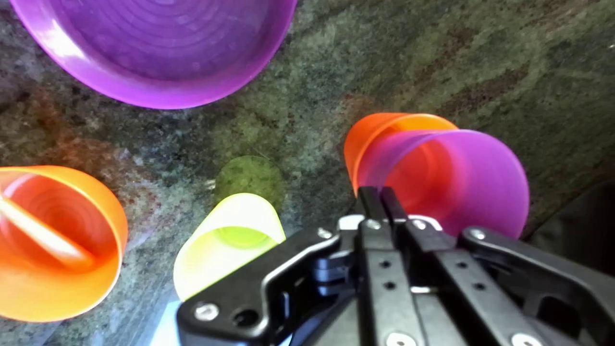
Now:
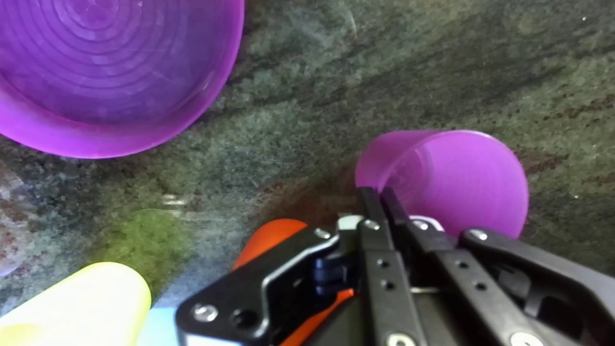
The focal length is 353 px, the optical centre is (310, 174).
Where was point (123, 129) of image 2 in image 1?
[217, 75]
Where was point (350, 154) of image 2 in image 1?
[412, 42]
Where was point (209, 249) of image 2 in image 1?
[312, 162]
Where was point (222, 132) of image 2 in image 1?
[298, 55]
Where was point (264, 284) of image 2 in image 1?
on the gripper
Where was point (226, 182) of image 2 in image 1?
[312, 99]
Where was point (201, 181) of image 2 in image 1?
[291, 105]
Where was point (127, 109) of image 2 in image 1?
[215, 58]
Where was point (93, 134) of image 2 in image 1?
[196, 87]
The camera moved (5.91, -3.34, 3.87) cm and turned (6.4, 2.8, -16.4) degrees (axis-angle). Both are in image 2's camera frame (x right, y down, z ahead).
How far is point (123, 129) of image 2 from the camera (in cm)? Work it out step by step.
In image 1: (217, 75)
Lens distortion: small
Without the rotation = (217, 75) rotated by (-6.4, -2.8, 16.4) degrees = (227, 91)
Shift in x = 227 − 123 = 104 px
Pixels from centre = 227 − 310 = -83 px
Depth = (focal length × move right − pixels from centre × move ahead) / shift = (353 × 5.91 − (-83) × 3.87) / 104 = (2086.23 − (-321.21)) / 104 = 2407.44 / 104 = 23.1 cm
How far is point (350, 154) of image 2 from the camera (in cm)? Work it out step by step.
In image 1: (412, 42)
Lens distortion: small
Without the rotation = (412, 42) rotated by (-6.4, -2.8, 16.4) degrees = (417, 116)
Shift in x = 417 − 350 = 67 px
Pixels from centre = 417 − 310 = 107 px
Depth = (focal length × move right − pixels from centre × move ahead) / shift = (353 × 5.91 − 107 × 3.87) / 67 = (2086.23 − 414.09) / 67 = 1672.14 / 67 = 25.0 cm
